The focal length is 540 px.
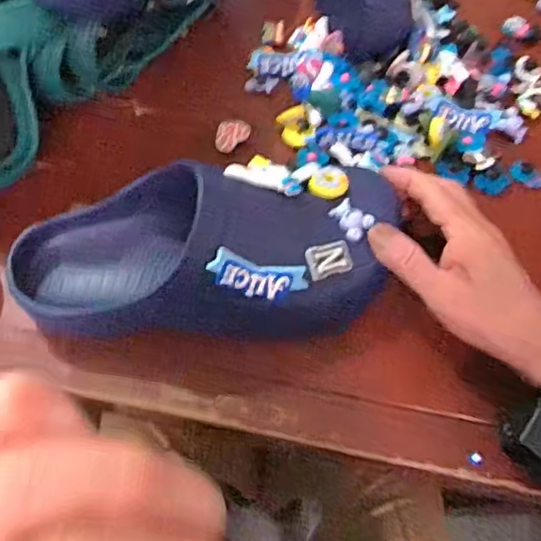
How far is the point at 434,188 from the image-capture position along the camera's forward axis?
0.354m

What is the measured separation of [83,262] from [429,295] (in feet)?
0.745

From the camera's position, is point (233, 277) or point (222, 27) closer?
point (233, 277)

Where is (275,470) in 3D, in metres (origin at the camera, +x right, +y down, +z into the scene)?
(0.004, 0.240, 0.663)

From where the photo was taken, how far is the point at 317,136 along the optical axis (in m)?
0.425

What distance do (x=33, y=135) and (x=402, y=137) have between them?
287 millimetres

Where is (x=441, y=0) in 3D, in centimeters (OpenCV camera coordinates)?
(15.7, -25.1, 50.8)

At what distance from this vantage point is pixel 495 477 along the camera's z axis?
1.103 feet

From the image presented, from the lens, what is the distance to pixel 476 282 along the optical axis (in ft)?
1.054

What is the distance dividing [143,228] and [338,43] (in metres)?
0.239

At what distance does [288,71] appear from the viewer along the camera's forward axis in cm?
45.8

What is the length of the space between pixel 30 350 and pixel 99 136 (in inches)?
7.30

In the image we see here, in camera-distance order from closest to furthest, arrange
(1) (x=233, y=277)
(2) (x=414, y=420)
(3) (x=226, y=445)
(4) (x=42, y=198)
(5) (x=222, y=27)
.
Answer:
(1) (x=233, y=277), (2) (x=414, y=420), (4) (x=42, y=198), (5) (x=222, y=27), (3) (x=226, y=445)

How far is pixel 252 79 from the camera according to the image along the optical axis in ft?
1.514

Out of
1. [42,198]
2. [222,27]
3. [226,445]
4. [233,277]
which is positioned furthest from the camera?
[226,445]

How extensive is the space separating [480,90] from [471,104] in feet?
0.039

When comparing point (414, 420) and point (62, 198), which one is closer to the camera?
point (414, 420)

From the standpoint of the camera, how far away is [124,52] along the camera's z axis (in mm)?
418

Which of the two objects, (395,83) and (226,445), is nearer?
(395,83)

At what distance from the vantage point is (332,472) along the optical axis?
649mm

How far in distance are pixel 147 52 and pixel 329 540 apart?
550 mm

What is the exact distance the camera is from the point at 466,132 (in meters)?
0.435

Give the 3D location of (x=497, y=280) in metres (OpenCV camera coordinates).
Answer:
(0.126, 0.005, 0.317)
